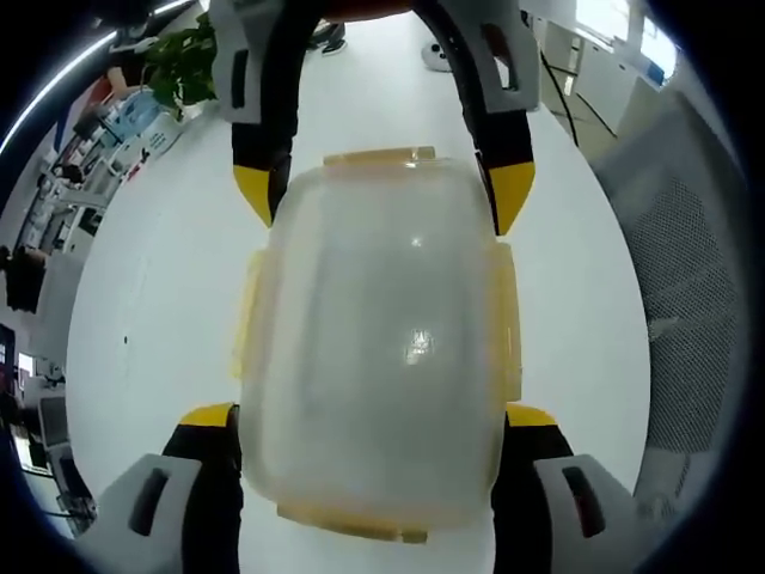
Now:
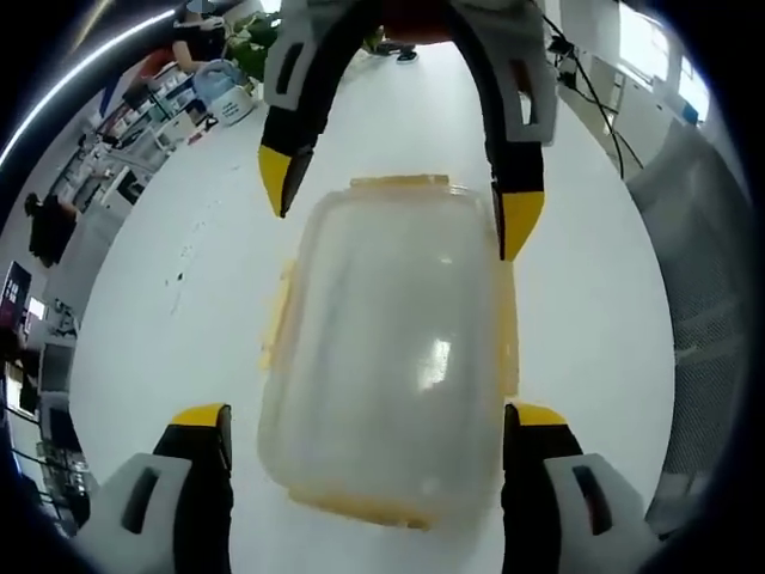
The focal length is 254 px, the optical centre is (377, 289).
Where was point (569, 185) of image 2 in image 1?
hidden
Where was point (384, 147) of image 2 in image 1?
hidden
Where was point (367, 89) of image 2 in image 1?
hidden
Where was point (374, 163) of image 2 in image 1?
hidden
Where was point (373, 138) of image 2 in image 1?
hidden
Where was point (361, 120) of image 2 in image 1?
hidden
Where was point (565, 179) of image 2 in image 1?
hidden
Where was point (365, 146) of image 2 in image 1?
hidden
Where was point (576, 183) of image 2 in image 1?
hidden
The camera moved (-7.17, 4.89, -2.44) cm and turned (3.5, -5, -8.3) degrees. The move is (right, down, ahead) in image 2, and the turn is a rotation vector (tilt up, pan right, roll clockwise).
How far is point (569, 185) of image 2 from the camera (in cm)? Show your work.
In image 1: hidden, so can't triangulate
Depth ≈ 20.8 cm
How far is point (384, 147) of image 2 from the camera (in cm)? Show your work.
In image 1: hidden, so can't triangulate
Depth ≈ 28.1 cm
